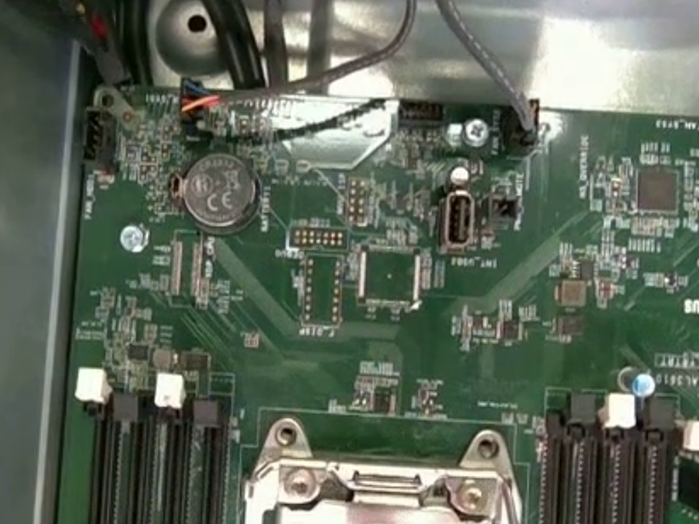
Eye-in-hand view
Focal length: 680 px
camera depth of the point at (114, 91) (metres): 0.192
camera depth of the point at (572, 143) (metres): 0.193
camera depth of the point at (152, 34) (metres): 0.211
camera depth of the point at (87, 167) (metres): 0.189
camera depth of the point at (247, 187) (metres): 0.184
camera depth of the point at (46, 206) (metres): 0.176
